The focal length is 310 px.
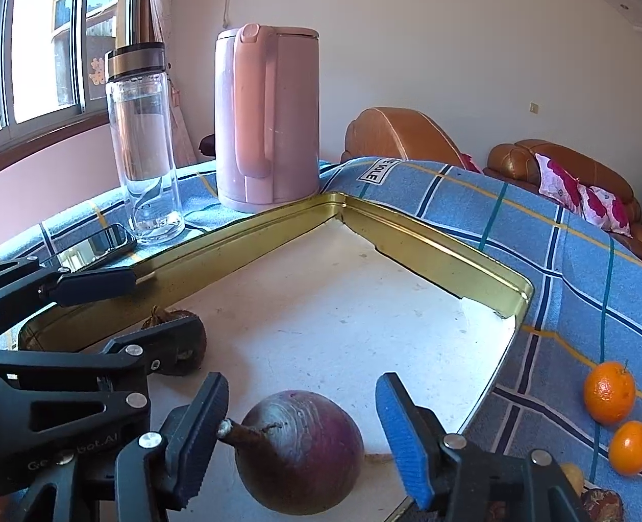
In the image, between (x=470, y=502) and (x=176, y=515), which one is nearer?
(x=470, y=502)

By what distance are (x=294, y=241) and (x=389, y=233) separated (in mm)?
83

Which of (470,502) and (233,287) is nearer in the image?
(470,502)

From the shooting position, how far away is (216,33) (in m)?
1.787

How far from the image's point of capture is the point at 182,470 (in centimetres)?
5.8

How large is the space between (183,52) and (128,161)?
2320 mm

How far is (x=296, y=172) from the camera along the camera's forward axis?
1.199 feet

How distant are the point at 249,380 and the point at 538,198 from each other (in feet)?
1.210

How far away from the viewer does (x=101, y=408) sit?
71 millimetres

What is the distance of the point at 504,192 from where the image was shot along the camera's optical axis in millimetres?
326

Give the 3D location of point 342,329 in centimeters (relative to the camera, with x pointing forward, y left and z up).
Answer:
(20.2, -1.4, -4.5)

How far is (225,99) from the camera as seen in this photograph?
0.316m

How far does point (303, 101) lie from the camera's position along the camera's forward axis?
0.327m

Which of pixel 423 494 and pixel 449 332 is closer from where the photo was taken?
pixel 423 494

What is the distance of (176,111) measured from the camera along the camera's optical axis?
1866 mm

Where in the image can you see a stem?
(244, 435)

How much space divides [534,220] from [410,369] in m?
0.252

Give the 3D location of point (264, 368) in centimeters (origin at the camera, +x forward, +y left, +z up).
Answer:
(17.1, 3.2, -6.1)
